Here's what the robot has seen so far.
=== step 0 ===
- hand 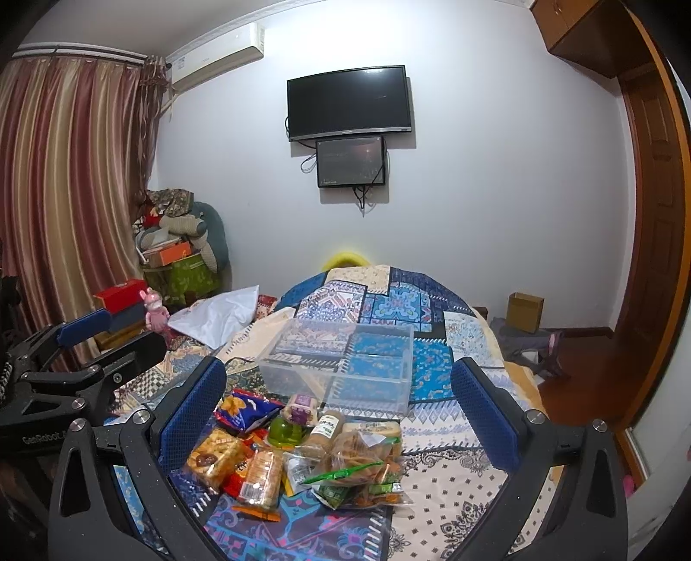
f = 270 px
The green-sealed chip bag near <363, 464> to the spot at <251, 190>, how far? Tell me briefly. Around 1.77 meters, point to point.
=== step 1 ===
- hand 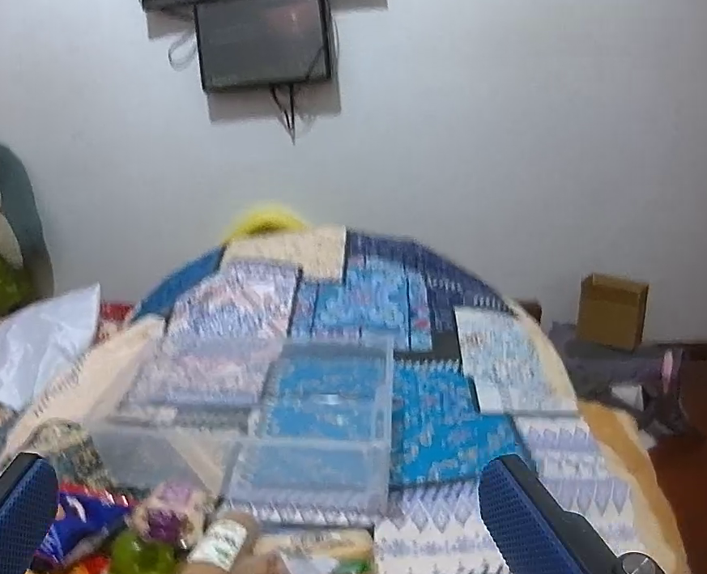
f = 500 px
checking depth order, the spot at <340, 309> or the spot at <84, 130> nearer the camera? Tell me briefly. Closer: the spot at <340, 309>
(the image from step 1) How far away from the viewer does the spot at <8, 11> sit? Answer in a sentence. It's roughly 1.34 meters from the lens.
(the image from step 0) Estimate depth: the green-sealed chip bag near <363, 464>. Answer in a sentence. It's 0.20 meters away.
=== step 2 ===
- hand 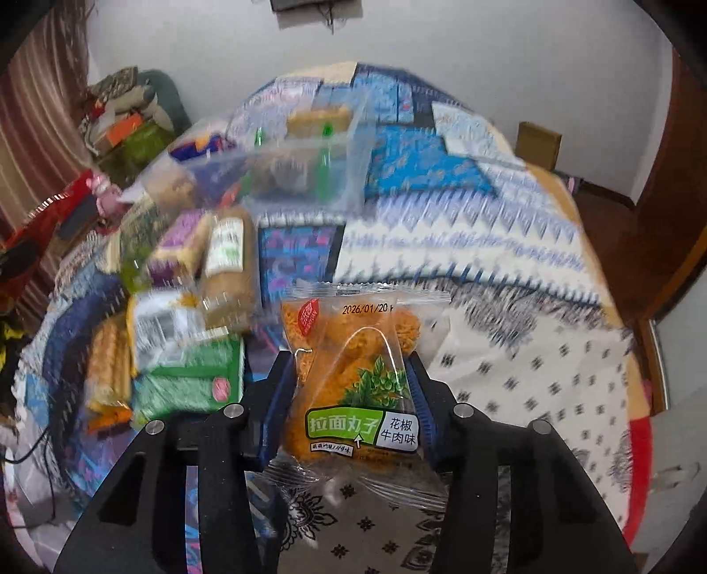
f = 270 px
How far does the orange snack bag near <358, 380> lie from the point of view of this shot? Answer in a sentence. That's 0.10 meters.
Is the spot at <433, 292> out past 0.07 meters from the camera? yes
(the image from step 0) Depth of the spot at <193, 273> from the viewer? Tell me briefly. Maybe 1.59 meters.
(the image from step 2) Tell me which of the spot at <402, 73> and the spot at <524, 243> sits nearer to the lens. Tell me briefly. The spot at <524, 243>, by the look of it.
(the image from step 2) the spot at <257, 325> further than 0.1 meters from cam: yes
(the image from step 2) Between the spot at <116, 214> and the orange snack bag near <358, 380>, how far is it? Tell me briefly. Around 1.17 meters.
